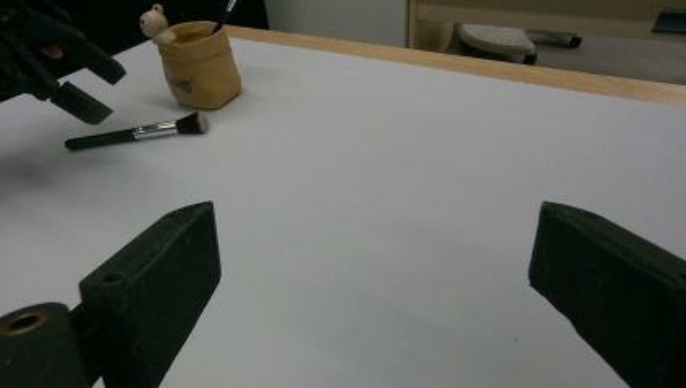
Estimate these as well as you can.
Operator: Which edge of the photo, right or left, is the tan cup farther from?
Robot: right
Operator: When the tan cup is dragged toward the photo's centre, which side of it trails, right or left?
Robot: left
